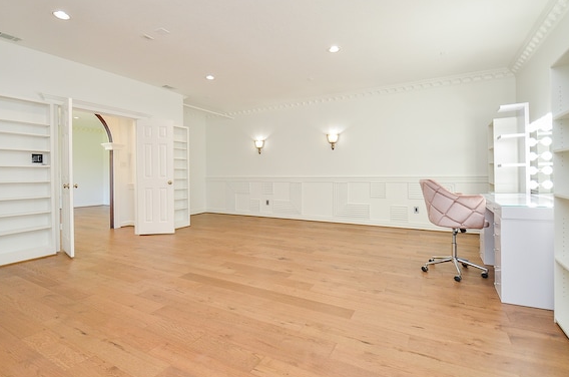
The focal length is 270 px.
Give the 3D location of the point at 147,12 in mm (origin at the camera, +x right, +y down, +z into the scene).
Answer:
(-1455, -1867, 2845)

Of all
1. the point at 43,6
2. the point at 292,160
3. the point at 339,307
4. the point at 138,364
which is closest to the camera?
the point at 138,364

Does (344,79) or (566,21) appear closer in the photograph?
(566,21)

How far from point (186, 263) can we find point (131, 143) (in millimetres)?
3744

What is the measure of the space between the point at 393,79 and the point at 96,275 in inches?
214

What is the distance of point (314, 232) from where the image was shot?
5160mm

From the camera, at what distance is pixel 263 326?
193cm

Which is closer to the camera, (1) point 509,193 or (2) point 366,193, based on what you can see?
(1) point 509,193

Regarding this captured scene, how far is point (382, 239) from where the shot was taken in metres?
4.56

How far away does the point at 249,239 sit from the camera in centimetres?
462

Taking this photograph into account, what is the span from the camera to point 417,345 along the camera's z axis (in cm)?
173

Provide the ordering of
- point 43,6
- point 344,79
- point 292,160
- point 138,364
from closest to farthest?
point 138,364 < point 43,6 < point 344,79 < point 292,160

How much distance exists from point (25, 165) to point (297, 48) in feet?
12.7

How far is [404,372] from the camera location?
1.49 m

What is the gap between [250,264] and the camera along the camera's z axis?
10.8 feet

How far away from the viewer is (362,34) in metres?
3.42

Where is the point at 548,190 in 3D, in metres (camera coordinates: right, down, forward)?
(3.18, 0.02, 3.43)

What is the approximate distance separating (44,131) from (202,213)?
446 centimetres

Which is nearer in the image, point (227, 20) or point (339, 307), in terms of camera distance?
point (339, 307)

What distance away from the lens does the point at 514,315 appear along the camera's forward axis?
211 centimetres

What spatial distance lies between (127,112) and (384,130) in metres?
4.90

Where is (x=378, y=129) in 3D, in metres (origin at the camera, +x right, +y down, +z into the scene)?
(1.91, -1.21, 5.70)

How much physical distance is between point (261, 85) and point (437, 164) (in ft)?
11.9
